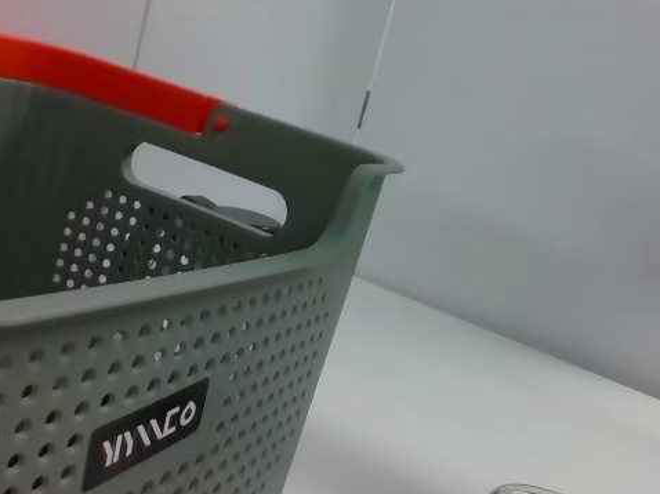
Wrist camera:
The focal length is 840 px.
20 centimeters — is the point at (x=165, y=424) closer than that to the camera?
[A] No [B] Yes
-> [A] No
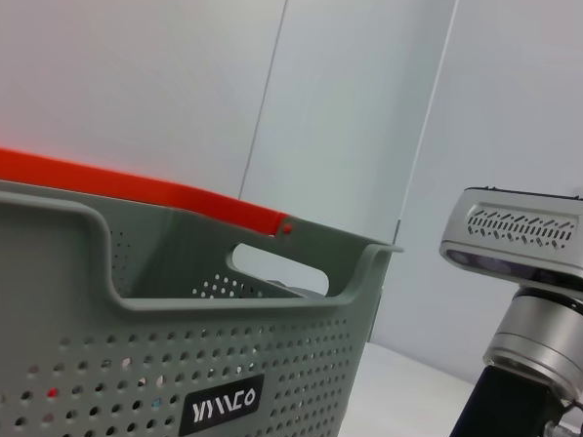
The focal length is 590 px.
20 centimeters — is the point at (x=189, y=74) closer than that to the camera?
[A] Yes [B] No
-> [B] No
